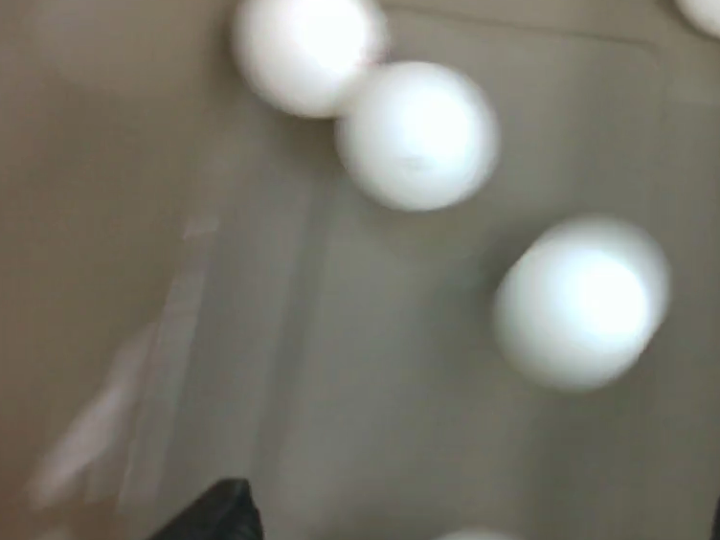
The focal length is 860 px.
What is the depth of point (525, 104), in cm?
27.6
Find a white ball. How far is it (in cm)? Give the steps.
Pixel: (416, 126)
Edge pixels: (417, 62), (417, 210)
Size in the image = 210 − 62 = 148 px
Physical size ≈ 4.1 cm
Distance from the camera = focal length × physical size ÷ size in the image = 860 × 4.1 ÷ 148 = 23.8 cm
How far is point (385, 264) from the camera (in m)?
0.259
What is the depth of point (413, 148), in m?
0.233
